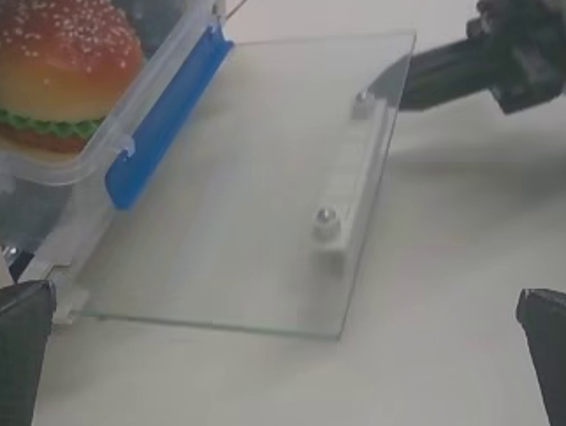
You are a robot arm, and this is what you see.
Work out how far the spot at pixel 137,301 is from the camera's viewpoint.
Estimated at 32.7 cm.
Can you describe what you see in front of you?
A clear plastic container with a blue latch sits at the upper left, with a toy-like burger visible in it. Beside it is a clear, flat panel with a white strip and metal-topped posts near its right side, above a pale surface. A dark mechanical part reaches in from the upper right, and the tips of two dark gripper fingers show at the lower left and right edges.
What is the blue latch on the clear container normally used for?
It is normally used to clip the container's lid shut.
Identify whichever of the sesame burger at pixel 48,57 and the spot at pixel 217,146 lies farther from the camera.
The spot at pixel 217,146 is the farther one.
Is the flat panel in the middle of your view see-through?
Yes, it's see-through.
